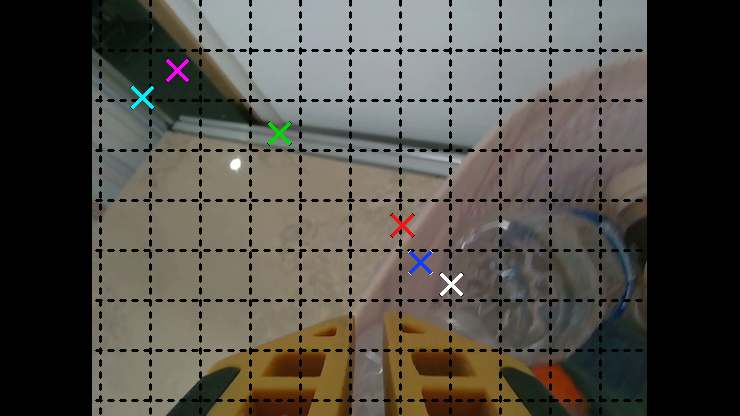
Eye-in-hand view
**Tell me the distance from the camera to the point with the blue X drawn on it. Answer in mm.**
approximately 131mm

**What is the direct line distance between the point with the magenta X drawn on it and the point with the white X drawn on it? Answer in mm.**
approximately 3068mm

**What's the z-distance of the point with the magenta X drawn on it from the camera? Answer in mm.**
approximately 2601mm

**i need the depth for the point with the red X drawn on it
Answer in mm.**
approximately 476mm

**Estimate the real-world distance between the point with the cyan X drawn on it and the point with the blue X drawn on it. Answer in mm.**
approximately 866mm

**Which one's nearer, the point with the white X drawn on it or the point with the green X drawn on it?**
the point with the white X drawn on it

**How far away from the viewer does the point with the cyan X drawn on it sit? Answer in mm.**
approximately 764mm

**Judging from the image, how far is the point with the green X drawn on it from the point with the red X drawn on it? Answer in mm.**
approximately 339mm

